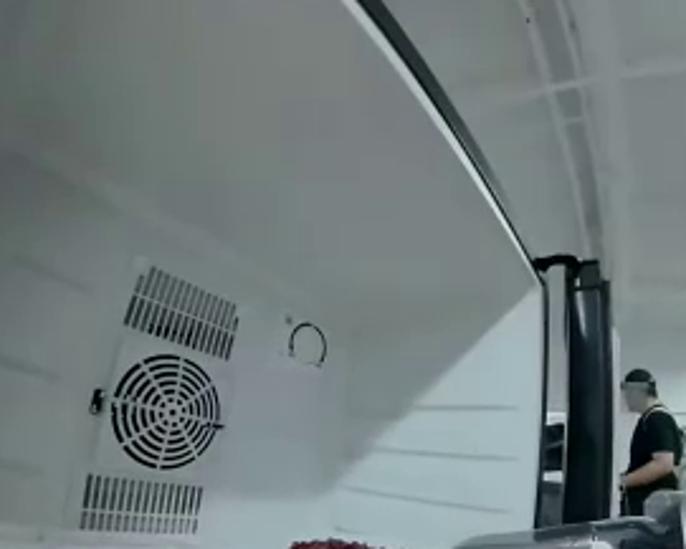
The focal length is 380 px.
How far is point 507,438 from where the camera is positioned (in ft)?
0.81

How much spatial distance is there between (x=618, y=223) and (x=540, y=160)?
953mm

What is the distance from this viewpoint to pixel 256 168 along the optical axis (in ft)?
0.73

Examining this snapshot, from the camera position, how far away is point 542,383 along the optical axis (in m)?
0.25

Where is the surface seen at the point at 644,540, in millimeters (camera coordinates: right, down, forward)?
(127, 107, 104)

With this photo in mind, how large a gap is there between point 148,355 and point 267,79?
187mm

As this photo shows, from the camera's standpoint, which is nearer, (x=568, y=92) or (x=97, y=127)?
(x=97, y=127)

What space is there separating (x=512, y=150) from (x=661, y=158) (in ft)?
3.45

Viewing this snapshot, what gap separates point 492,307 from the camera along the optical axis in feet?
1.00

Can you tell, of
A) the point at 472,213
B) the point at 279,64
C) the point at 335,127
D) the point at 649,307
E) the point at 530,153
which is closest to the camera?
the point at 279,64

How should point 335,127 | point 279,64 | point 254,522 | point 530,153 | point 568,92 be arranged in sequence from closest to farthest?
point 279,64, point 335,127, point 254,522, point 568,92, point 530,153

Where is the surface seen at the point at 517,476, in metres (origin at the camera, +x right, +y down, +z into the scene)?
(0.124, 0.141, 0.226)

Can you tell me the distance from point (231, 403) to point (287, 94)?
221mm

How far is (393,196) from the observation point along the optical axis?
23.0 cm

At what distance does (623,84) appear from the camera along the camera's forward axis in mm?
1884

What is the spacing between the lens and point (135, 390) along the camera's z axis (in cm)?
23.1

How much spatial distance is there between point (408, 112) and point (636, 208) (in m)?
3.31

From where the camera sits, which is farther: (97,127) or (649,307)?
(649,307)

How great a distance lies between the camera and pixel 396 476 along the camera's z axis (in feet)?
0.94

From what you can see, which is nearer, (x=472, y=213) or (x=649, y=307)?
(x=472, y=213)

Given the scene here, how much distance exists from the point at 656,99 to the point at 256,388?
108.20 inches

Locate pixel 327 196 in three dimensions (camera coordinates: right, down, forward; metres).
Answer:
(-0.009, -0.047, 0.237)

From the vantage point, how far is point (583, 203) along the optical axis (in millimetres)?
2715
